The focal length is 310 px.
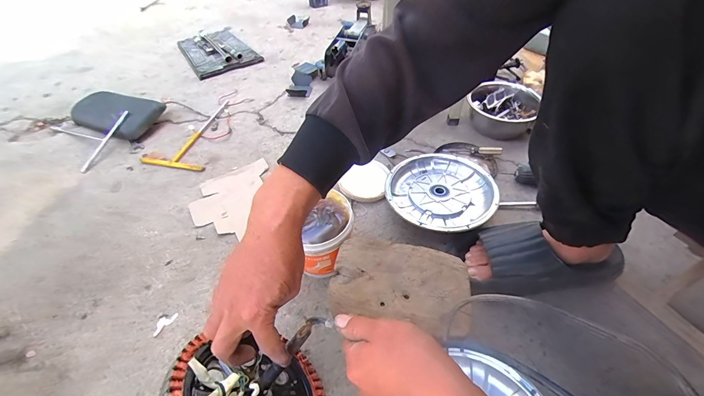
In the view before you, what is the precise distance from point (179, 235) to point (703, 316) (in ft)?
3.02

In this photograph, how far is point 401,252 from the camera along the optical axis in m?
0.45

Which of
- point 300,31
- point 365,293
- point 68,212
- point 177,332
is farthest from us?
point 300,31

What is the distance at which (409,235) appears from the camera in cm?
60.3

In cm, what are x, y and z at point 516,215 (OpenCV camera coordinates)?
(33.0, 3.6, 62.0)

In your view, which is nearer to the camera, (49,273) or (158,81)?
(49,273)

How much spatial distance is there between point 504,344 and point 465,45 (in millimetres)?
428

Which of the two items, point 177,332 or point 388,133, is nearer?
point 388,133

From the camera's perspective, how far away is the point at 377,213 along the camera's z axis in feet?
2.10

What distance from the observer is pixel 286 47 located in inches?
47.32

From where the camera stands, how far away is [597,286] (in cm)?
51.2

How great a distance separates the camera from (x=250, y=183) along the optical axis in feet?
2.35

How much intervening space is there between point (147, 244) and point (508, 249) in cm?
66.6

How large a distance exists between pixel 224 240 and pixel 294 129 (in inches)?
15.10

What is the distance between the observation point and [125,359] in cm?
46.8

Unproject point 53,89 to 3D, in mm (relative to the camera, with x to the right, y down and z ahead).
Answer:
(-955, -346, 984)

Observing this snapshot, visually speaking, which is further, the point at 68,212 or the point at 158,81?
the point at 158,81

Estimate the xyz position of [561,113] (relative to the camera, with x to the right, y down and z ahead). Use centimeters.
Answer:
(18.5, -7.5, 27.2)

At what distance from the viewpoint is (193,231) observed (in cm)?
62.3

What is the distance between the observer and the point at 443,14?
276 millimetres

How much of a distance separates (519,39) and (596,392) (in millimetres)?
473

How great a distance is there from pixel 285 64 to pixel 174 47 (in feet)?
1.42

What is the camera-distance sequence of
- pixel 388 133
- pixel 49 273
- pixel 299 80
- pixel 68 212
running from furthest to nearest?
1. pixel 299 80
2. pixel 68 212
3. pixel 49 273
4. pixel 388 133
